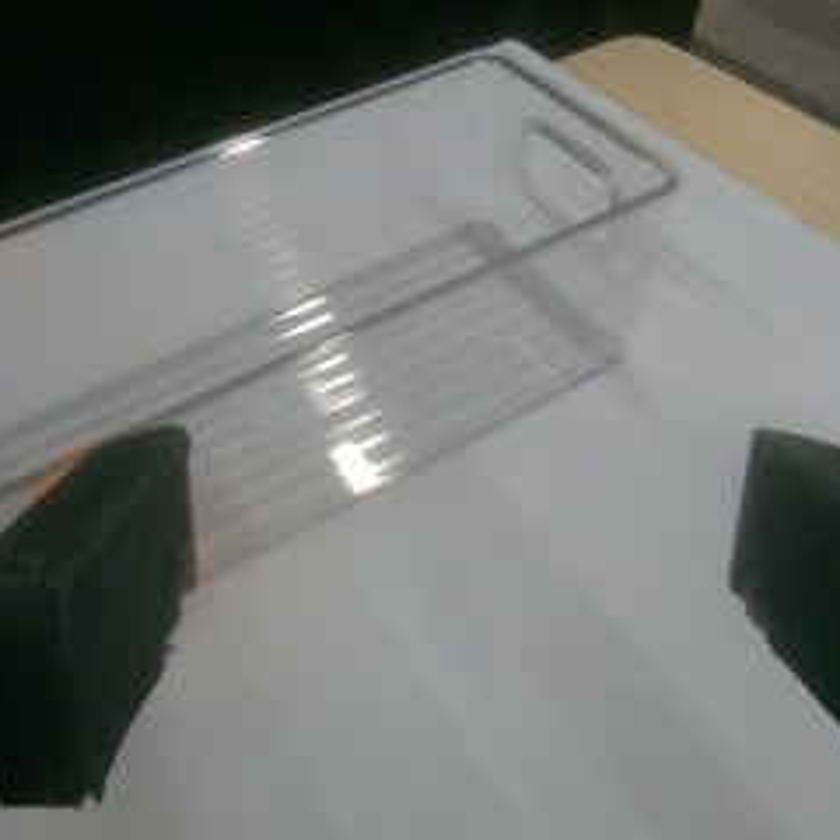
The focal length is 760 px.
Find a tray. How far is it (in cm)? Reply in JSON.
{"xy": [355, 281], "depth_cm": 30.4}
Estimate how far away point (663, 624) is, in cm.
21.3
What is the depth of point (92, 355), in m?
0.266
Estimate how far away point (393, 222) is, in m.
0.298
